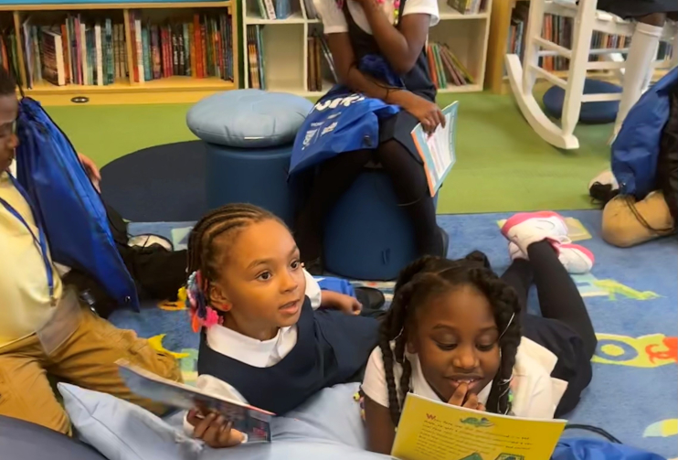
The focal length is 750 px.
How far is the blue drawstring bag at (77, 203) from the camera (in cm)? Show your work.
Opposite edges: (29, 97), (120, 305)
Real size: about 40.9 cm
Size in pixels = sqrt((120 - 29)^2 + (305 - 97)^2) = 227 px
Depth = focal length * real size / size in pixels = 750 * 40.9 / 227 = 135.1 cm
